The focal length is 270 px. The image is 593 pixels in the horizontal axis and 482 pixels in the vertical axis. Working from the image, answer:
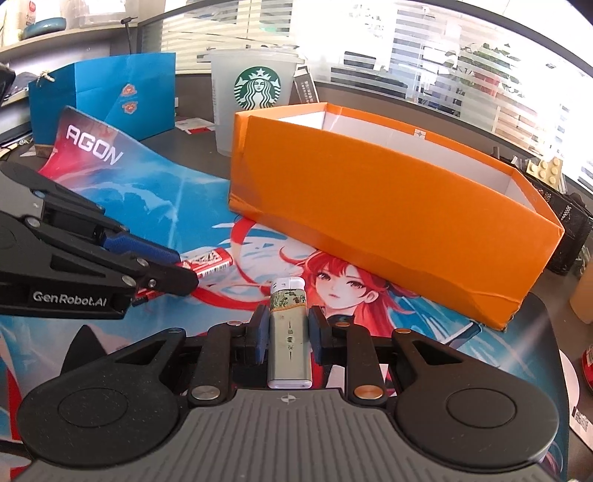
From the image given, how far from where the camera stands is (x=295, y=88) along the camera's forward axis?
39.6 centimetres

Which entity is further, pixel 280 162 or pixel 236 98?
pixel 236 98

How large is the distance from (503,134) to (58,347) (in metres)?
0.608

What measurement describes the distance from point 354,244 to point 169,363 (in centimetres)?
17.5

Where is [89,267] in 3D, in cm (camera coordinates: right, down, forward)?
(-8.4, 0.9, 9.7)

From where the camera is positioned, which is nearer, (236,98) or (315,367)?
(315,367)

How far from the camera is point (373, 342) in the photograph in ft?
0.295

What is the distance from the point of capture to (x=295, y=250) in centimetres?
24.4

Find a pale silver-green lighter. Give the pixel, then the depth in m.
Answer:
(288, 330), 0.137 m

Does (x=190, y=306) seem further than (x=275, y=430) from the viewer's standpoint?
Yes

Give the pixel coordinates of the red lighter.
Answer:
(209, 263)

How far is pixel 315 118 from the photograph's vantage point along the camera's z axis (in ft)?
1.152

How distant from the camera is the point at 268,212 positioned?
0.822ft

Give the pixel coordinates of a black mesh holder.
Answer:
(567,223)

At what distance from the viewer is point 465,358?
6.3cm

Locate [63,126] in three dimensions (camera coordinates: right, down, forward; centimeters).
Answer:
(-38.6, -20.8, 33.2)

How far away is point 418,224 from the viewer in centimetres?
17.9

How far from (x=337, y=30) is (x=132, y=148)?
427 millimetres

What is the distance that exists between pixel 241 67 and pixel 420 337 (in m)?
0.397

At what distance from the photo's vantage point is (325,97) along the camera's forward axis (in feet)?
1.562

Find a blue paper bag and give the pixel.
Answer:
[108, 93]
